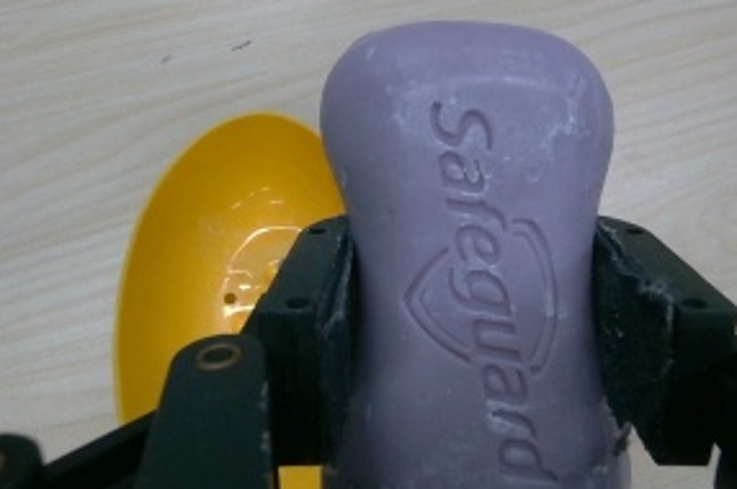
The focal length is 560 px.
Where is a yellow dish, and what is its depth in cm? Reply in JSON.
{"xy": [246, 189], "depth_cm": 18.7}
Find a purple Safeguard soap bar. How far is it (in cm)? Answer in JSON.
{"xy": [467, 104], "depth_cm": 7.9}
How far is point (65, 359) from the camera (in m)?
0.199
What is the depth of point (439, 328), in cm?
7.7
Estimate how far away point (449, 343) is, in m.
0.077
